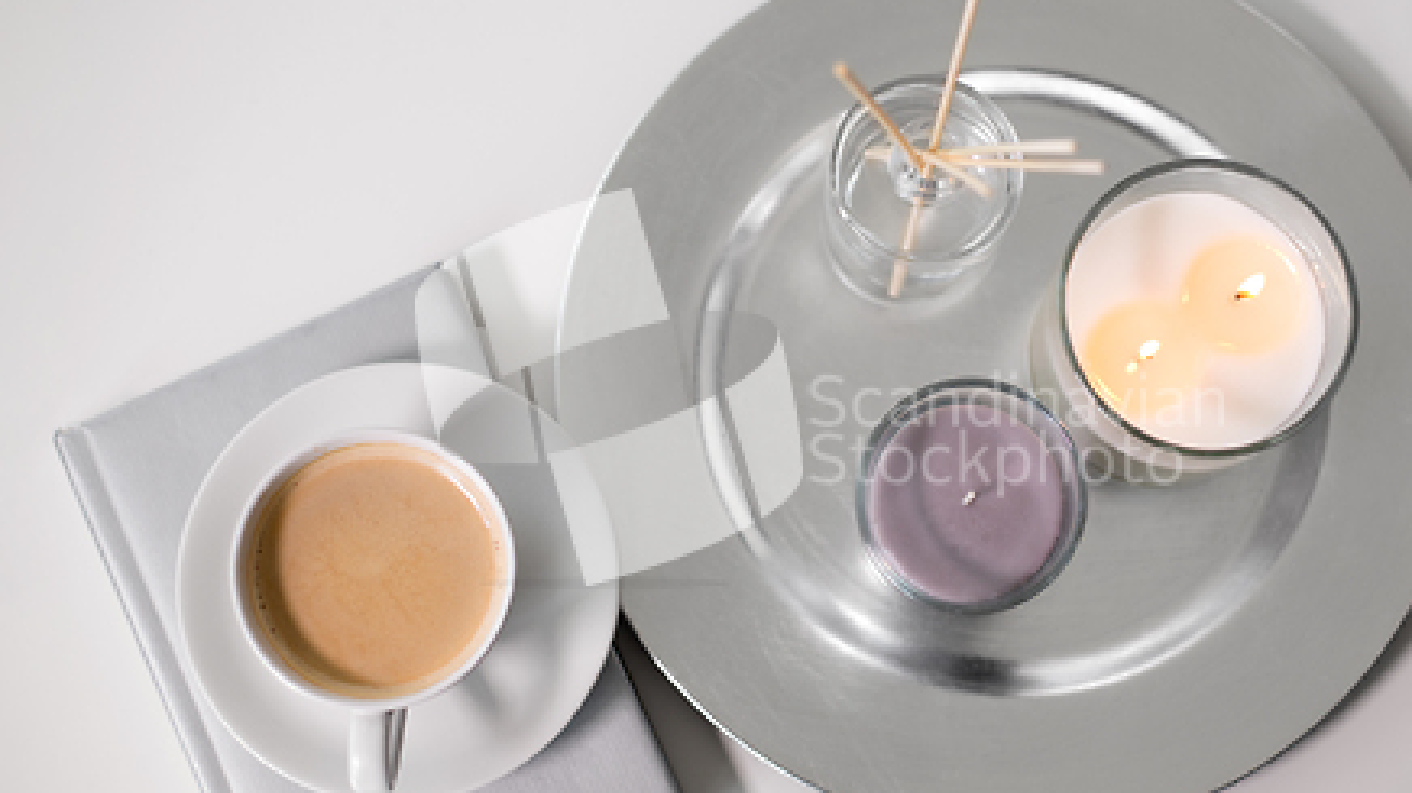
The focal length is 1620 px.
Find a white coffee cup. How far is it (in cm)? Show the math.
Position in the image: (374, 710)
Opposite edges: (367, 791), (383, 432)
Size in the image = sqrt((383 - 367)^2 + (791 - 432)^2) = 359 px
Actual size ≈ 11.7 cm
Distance = focal length * actual size / size in the image = 1620 * 11.7 / 359 = 52.8 cm
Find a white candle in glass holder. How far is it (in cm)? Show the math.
Position in the image: (1196, 318)
Opposite edges: (1096, 228), (1297, 412)
Size in the image = sqrt((1297 - 1096)^2 + (412 - 228)^2) = 273 px
Actual size ≈ 9.4 cm
Distance = focal length * actual size / size in the image = 1620 * 9.4 / 273 = 55.8 cm
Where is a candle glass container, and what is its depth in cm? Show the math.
Position in the image: (1313, 289)
Opposite edges: (1076, 435), (1319, 212)
Size in the image = sqrt((1319 - 1076)^2 + (435 - 212)^2) = 330 px
Actual size ≈ 11.2 cm
Distance = focal length * actual size / size in the image = 1620 * 11.2 / 330 = 55.0 cm
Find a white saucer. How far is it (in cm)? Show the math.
Position in the image: (451, 720)
Opposite edges: (205, 483), (565, 723)
Size in the image = sqrt((565 - 205)^2 + (723 - 483)^2) = 433 px
Actual size ≈ 15.1 cm
Distance = focal length * actual size / size in the image = 1620 * 15.1 / 433 = 56.5 cm
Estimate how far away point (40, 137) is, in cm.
62.0
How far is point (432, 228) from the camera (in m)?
0.620
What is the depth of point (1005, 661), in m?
0.574
